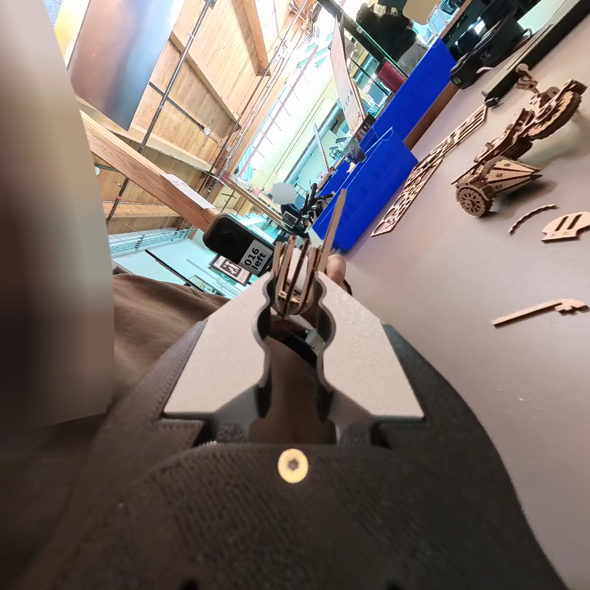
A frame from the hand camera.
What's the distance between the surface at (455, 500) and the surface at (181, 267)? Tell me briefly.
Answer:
Looks like 546.3 cm.
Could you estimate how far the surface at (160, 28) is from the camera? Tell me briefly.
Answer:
The camera is 189.4 cm from the surface at (160, 28).
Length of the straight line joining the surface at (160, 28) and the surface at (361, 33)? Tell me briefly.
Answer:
Roughly 163.2 cm.
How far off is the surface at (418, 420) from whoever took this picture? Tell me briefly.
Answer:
6.2 cm.
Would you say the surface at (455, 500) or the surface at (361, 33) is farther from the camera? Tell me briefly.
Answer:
the surface at (361, 33)
